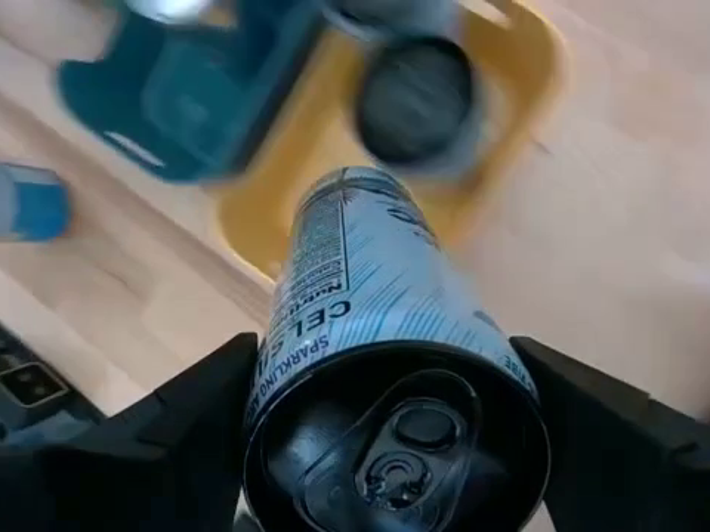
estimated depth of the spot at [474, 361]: 7.9 centimetres
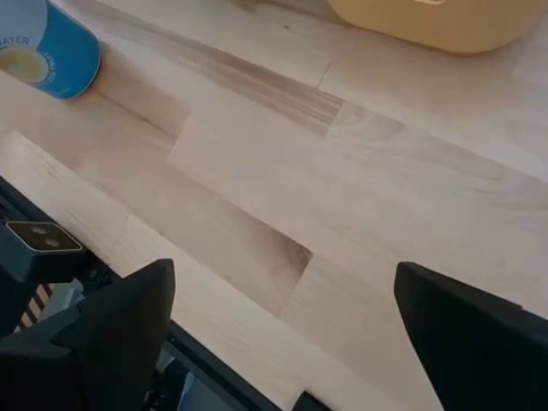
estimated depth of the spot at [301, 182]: 24.0 centimetres
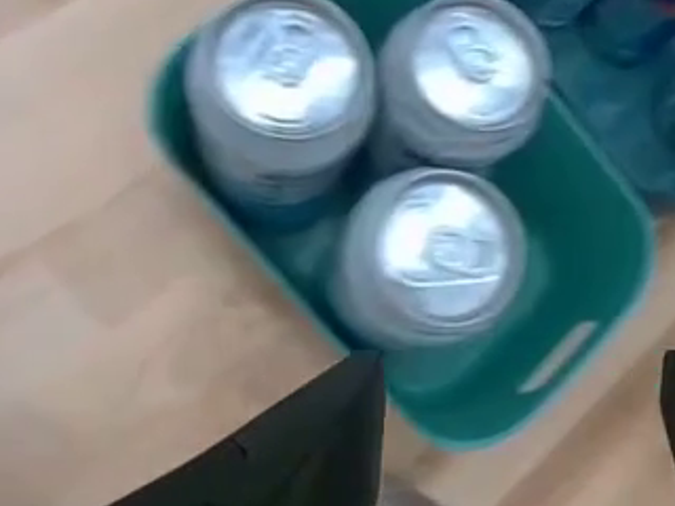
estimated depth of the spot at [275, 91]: 23.6 centimetres
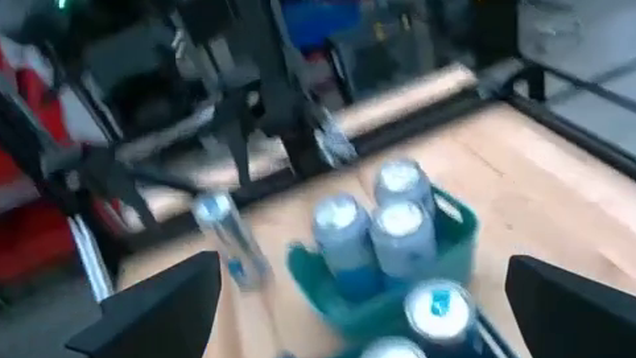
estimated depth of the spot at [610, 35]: 247.9 centimetres
